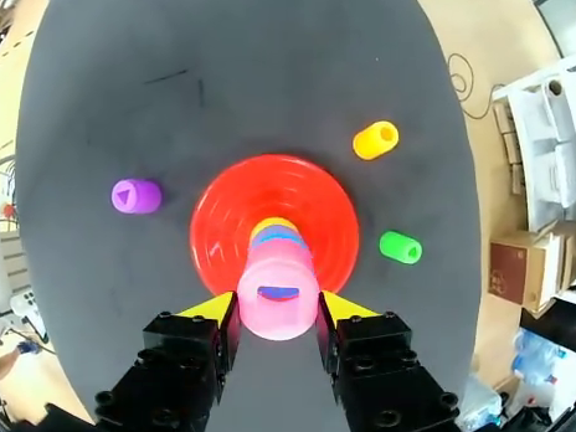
Pixel <243, 113> is at a depth of 26.3 cm.
Comparing pixel <200, 5> with the pink cylinder seen at <277, 282>, the object at greater depth is pixel <200, 5>.
Relative to the camera, pixel <343, 176> sits at a depth of 27.3 cm.
The distance between the lens and pixel <291, 60> is 26.0 cm.
